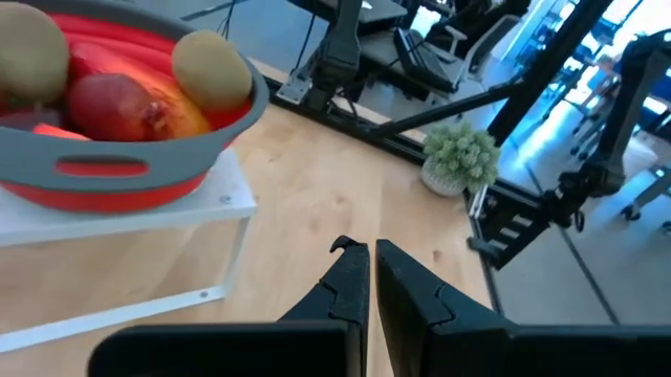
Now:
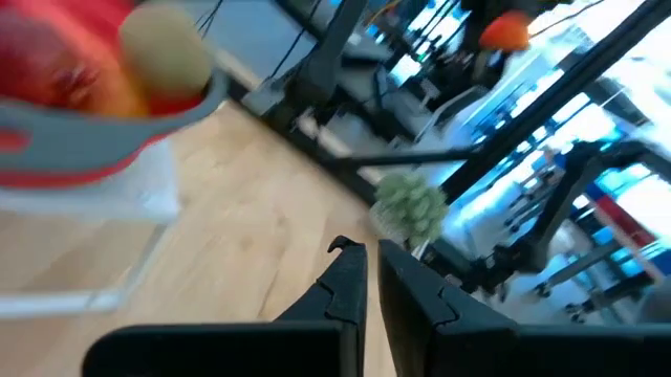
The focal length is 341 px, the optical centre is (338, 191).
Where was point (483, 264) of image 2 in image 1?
[551, 197]
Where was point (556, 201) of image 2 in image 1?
[619, 113]
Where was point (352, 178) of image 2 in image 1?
[396, 144]
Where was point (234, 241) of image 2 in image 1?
[303, 225]
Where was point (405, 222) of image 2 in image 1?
[459, 173]
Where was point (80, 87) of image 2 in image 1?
[159, 117]
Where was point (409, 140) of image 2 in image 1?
[445, 92]
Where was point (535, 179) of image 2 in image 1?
[597, 97]
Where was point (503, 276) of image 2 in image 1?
[576, 206]
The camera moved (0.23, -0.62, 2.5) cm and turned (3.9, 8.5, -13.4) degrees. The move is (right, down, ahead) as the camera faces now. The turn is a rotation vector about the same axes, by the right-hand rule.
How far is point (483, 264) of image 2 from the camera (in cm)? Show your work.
Same point in image 1: (551, 197)
Lens distortion: small
With the camera's turn undone = (551, 197) rotated by (-3.9, -8.5, 13.4) degrees = (479, 259)
Parallax in y = 259 - 264 = -5 px, too small to triangulate
Depth ≈ 81.2 cm
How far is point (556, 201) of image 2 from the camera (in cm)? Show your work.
Same point in image 1: (619, 113)
Lens distortion: small
With the camera's turn undone = (619, 113) rotated by (-3.9, -8.5, 13.4) degrees = (548, 198)
Parallax in x = 548 - 556 = -8 px, too small to triangulate
Depth ≈ 71.6 cm
